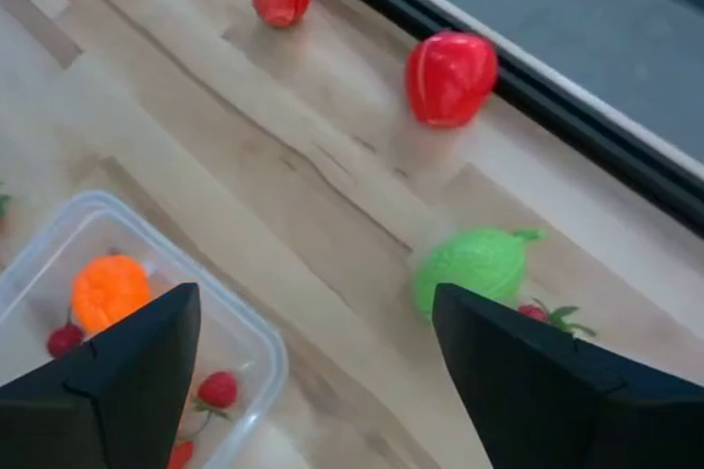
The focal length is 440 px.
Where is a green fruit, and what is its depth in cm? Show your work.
Pixel: (477, 261)
Opposite edges: (413, 280), (524, 261)
Apparent span = √((524 - 413)² + (280 - 261)²) = 113 px
True span ≈ 6.3 cm
Distance = focal length × true span / apparent span = 440 × 6.3 / 113 = 24.5 cm
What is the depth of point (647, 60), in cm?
116.1
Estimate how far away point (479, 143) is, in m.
0.313
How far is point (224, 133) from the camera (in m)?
0.343
